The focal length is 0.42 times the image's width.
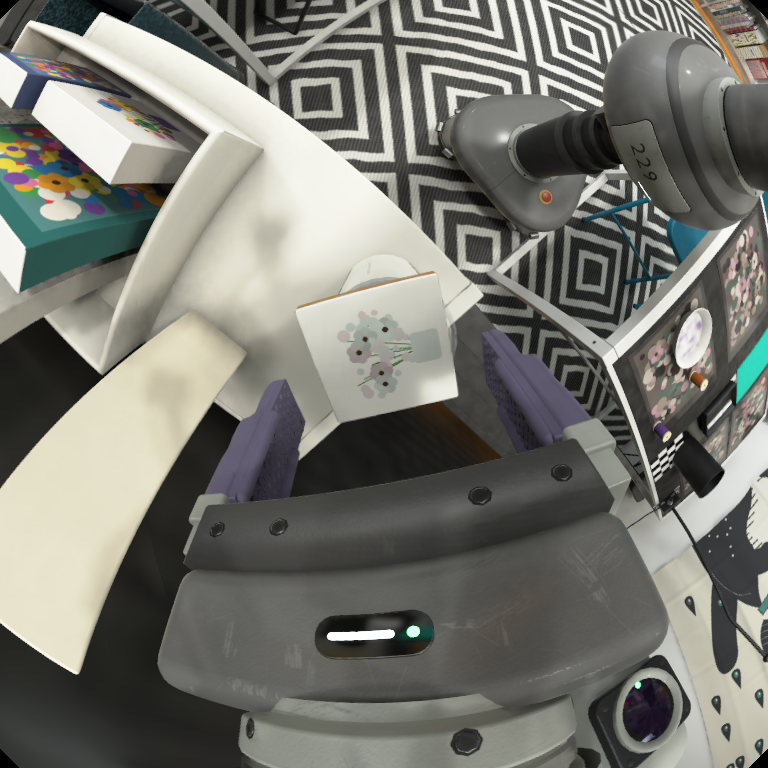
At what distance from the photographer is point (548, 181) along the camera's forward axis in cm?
74.5

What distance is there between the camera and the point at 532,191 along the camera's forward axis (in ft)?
2.530

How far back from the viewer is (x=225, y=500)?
8.6 centimetres

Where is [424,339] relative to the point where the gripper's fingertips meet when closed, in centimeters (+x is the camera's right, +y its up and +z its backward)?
(2.1, 2.2, -1.9)

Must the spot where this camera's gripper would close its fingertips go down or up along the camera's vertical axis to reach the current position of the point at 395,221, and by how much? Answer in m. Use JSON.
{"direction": "up", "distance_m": 0.134}

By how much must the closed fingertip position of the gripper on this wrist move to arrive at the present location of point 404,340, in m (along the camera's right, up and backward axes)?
(0.010, 0.022, -0.019)

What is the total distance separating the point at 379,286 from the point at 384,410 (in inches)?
3.01

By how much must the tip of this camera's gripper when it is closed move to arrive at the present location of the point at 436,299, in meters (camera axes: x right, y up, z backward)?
(0.026, 0.042, -0.008)

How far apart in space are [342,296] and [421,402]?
80mm

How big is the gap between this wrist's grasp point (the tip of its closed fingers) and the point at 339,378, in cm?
4.1

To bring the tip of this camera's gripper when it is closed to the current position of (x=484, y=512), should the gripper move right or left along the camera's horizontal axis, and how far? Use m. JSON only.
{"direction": "right", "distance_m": 0.017}

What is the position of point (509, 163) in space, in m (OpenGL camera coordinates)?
(0.368, 0.646, -0.730)

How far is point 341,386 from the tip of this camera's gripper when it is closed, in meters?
0.043

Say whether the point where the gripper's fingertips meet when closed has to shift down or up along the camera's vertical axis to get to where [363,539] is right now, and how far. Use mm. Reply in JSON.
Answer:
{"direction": "down", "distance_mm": 32}

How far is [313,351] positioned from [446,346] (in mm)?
74

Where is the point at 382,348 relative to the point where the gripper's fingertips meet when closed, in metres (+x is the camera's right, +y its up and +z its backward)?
(-0.002, 0.018, -0.022)

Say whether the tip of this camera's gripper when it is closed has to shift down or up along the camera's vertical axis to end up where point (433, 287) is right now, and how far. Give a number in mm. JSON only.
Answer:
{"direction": "up", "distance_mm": 48}

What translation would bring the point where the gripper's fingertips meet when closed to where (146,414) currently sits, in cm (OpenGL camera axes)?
(-15.8, -2.2, -1.6)

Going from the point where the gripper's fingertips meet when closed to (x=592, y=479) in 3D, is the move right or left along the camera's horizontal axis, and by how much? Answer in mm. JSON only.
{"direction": "right", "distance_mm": 40}

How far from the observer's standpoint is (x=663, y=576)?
1.014 m
